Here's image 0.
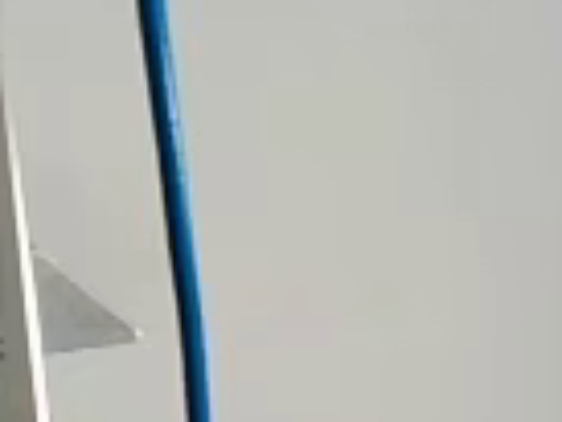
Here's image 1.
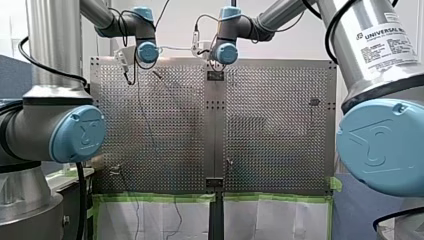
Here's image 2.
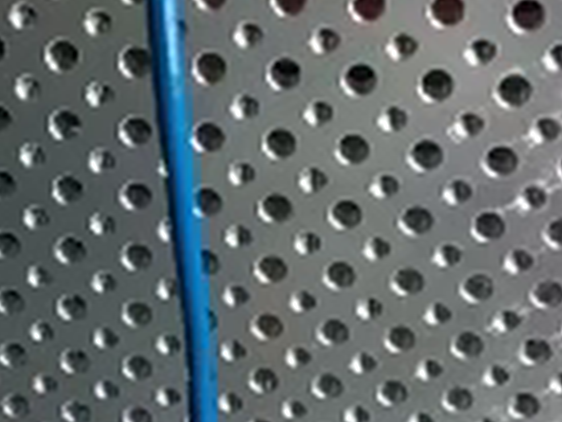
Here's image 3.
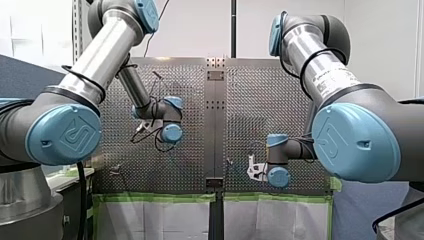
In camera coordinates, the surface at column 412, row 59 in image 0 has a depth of 420 millimetres.
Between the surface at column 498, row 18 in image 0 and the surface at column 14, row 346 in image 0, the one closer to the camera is the surface at column 14, row 346 in image 0.
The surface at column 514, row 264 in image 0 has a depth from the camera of 439 millimetres.
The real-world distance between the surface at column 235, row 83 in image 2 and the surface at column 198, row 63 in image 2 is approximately 12 millimetres.
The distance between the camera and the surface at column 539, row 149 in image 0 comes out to 440 millimetres.
